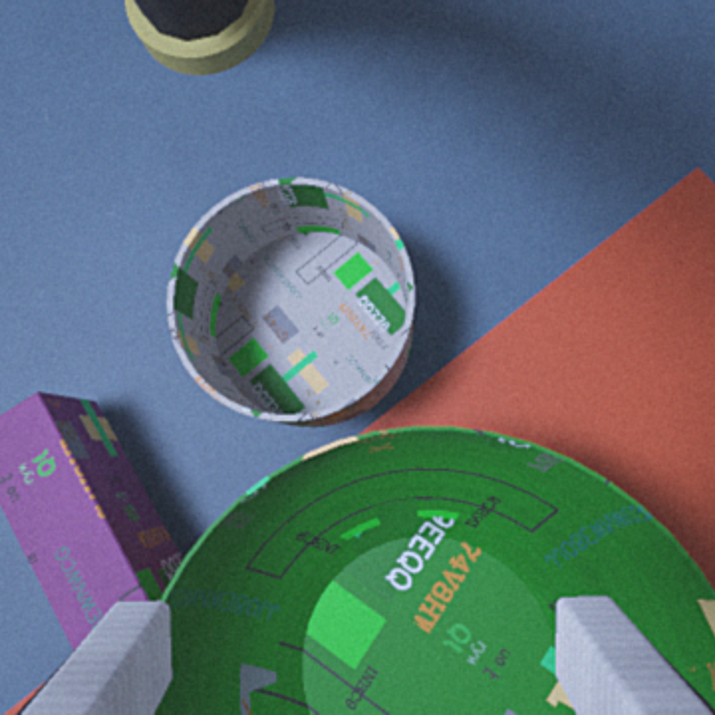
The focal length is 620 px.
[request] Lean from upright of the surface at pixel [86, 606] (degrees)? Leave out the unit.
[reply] 90
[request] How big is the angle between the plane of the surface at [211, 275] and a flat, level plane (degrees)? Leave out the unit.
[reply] 90
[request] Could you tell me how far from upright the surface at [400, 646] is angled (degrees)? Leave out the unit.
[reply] 90
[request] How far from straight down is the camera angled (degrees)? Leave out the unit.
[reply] 10
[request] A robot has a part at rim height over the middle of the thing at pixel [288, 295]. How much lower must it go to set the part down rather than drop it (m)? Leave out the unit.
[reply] 0.07
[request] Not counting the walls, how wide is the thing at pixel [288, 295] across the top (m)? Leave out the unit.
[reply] 0.11
